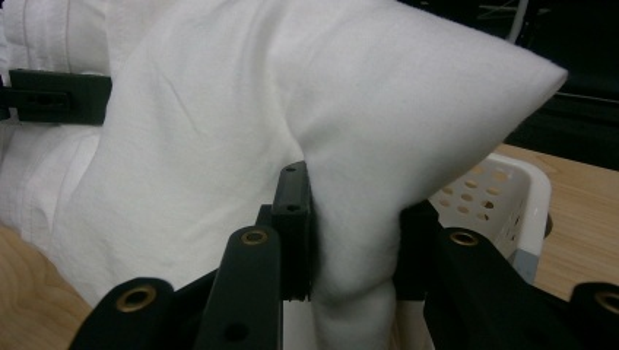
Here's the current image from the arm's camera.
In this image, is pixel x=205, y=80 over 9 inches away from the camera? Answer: no
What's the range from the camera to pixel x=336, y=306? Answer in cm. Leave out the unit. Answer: 8
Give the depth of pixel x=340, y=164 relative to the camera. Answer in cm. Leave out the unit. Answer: 8
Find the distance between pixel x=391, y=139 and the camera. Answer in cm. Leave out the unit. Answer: 7
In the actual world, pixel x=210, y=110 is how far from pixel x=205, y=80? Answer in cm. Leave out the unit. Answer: 1
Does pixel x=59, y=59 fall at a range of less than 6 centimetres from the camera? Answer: no
